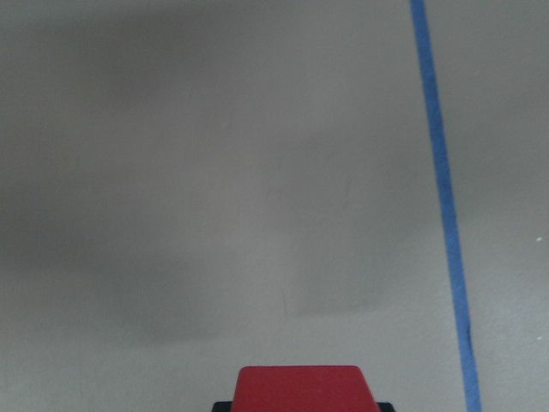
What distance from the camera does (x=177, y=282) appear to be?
0.25 m

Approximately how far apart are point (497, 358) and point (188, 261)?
0.707 feet

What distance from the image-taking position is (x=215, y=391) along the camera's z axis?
25.5 centimetres

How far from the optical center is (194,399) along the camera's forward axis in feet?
0.83

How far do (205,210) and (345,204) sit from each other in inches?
3.57

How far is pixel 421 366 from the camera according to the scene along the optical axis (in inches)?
10.39

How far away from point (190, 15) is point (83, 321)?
20.5 centimetres

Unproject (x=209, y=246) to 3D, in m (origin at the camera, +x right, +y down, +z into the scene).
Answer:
(-0.042, 0.025, 0.255)

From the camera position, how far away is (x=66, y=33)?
0.820 ft

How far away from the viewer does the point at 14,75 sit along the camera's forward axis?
0.25m

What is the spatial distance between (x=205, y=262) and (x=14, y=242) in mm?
119

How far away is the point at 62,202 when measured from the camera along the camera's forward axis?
25.0cm

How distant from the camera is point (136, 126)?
9.94 inches

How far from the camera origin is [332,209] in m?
0.26

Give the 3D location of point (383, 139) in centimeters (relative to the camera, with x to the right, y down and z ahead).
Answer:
(7.1, -4.5, 26.3)

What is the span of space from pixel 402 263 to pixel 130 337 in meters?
0.18

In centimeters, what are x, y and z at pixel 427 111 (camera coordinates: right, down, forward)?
(10.1, -6.4, 26.5)

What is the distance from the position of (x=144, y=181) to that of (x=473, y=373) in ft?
0.82
